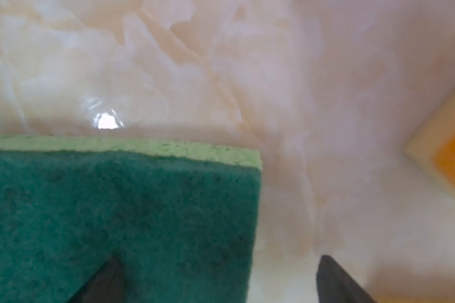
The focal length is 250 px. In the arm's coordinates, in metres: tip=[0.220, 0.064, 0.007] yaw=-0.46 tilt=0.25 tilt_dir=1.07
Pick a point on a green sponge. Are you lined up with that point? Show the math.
Green sponge: pixel (9, 213)
Spot straight below the gripper: (216, 271)
Error right in the image ≈ -0.063 m
Error up in the image ≈ 0.029 m
Image right, in the arm's axes = (cos(yaw), sin(yaw)) = (cos(-0.46), sin(-0.46)) = (0.896, -0.444)
Image up, in the arm's axes = (-sin(yaw), cos(yaw)) = (0.444, 0.896)
Move = error right · image right + error up · image up = -0.063 · (0.896, -0.444) + 0.029 · (0.444, 0.896) = (-0.044, 0.054) m
New position = tip + move = (0.220, 0.064) + (-0.044, 0.054) = (0.176, 0.118) m
Distance to move = √((-0.044)² + 0.054²) = 0.070 m
Lined up (within 0.02 m)? 0.070 ≥ 0.02, so no
